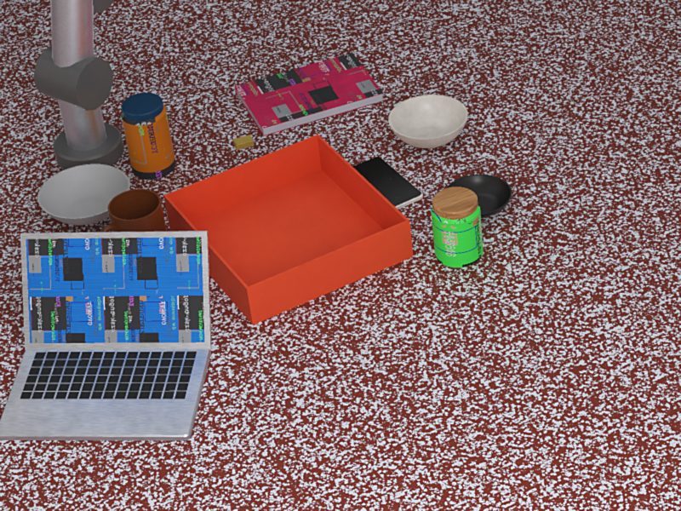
distance from the bowl located at x=82, y=193 to the block located at x=243, y=142? A rough figure will do. Don't use digits.
thirty-one centimetres
what depth is the bowl located at x=82, y=193 at
A rough figure will do. Don't use digits.
three hundred fifty-five centimetres
I need to know: is the jar located at x=148, y=136 over 170 centimetres from the camera? Yes or no?
yes
Tell me the distance from the camera to pixel x=322, y=177. A rough figure will do. Don't use digits.
three hundred fifty-two centimetres
Estimate the camera's range to pixel x=103, y=224. A rough figure will do. Don't use digits.
three hundred forty-eight centimetres
